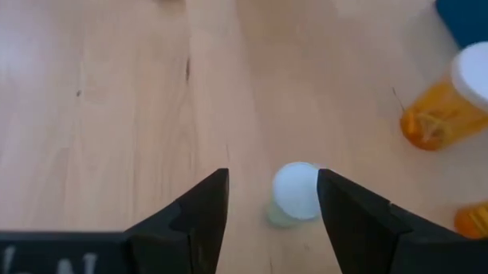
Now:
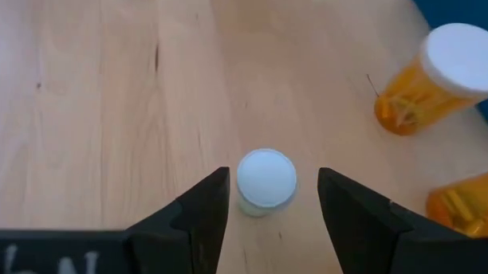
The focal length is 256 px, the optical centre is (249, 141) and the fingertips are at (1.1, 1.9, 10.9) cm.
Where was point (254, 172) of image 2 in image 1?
[288, 184]
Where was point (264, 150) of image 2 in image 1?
[298, 164]
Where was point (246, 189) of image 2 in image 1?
[280, 201]
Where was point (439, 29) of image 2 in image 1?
[472, 48]
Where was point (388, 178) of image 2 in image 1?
[415, 194]
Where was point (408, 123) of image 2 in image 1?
[435, 139]
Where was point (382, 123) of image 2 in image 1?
[408, 137]
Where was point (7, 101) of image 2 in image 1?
[50, 107]
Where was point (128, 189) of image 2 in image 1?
[159, 196]
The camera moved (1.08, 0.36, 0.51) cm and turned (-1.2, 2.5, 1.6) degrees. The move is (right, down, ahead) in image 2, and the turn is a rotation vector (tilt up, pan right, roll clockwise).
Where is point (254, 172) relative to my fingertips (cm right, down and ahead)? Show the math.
In image 1: (288, 184)
Lens distortion: small
With the camera's turn undone = (288, 184) rotated by (1.2, -2.5, -1.6) degrees = (278, 177)
Disparity in x = 278 - 254 = 24 px
Pixels from centre = 278 - 249 = 29 px
Depth = (focal length · move right - pixels from centre · move ahead) / disparity = (256 · 1.08 - 29 · 0.51) / 24 = (276.48 - 14.79) / 24 = 261.69 / 24 = 10.9 cm
Right of the camera = (x - centre x) · depth / focal length = (254 - 249) · 10.9 / 256 = 0.2 cm
Down from the camera = (y - centre y) · depth / focal length = (172 - 141) · 10.9 / 256 = 1.3 cm
From the fingertips = (right, down, depth) - fingertips = (0.2, 1.3, 10.9) - (1.1, 1.9, 10.9) = (-0.9, -0.6, 0.0) cm
Between the fingers? yes
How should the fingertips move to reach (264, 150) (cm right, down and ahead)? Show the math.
In image 1: (298, 164)
Lens distortion: small
With the camera's turn undone = (298, 164) rotated by (1.2, -2.5, -1.6) degrees = (287, 157)
Disparity in x = 287 - 264 = 23 px
Pixels from centre = 287 - 249 = 38 px
Depth = (focal length · move right - pixels from centre · move ahead) / disparity = (256 · 1.08 - 38 · 0.51) / 23 = (276.48 - 19.38) / 23 = 257.1 / 23 = 11.2 cm
Right of the camera = (x - centre x) · depth / focal length = (264 - 249) · 11.2 / 256 = 0.7 cm
Down from the camera = (y - centre y) · depth / focal length = (150 - 141) · 11.2 / 256 = 0.4 cm
From the fingertips = (right, down, depth) - fingertips = (0.7, 0.4, 11.2) - (1.1, 1.9, 10.9) = (-0.4, -1.5, 0.3) cm
Between the fingers? maybe
